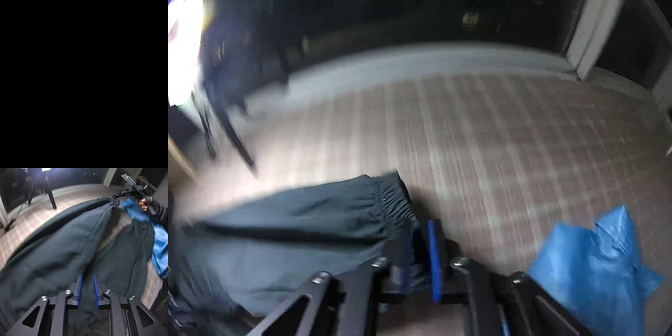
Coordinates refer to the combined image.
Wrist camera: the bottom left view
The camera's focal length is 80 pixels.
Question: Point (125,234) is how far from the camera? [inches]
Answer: Around 11.7 inches.

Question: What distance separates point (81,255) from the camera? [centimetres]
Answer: Close to 19.1 centimetres.

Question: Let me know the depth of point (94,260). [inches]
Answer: 8.5 inches.

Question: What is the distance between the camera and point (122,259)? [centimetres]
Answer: The depth is 24.0 centimetres.

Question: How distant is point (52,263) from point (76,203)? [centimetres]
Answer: 32.4 centimetres

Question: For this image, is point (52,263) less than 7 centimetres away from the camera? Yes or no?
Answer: No

